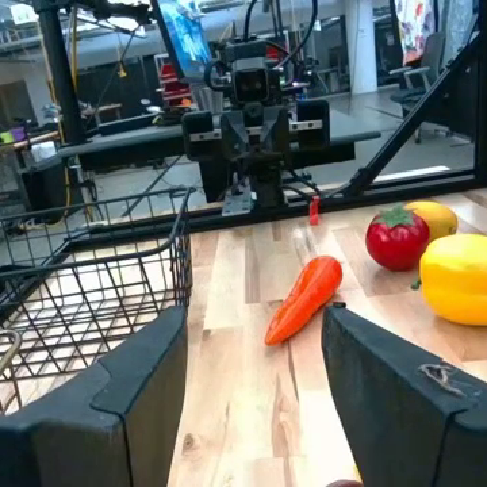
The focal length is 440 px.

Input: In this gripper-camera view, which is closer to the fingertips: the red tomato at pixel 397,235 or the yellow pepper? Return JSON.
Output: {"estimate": "yellow pepper"}
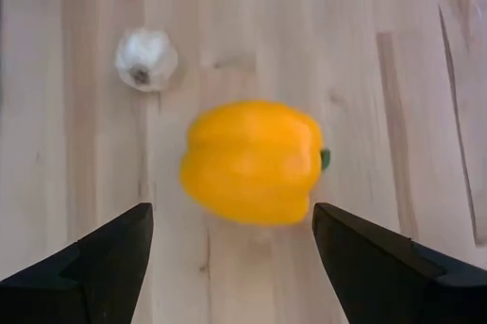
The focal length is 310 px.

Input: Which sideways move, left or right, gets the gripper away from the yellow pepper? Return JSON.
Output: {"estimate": "left"}
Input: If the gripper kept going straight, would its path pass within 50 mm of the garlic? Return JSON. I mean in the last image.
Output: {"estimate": false}
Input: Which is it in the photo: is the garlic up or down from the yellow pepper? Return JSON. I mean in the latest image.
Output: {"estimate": "up"}
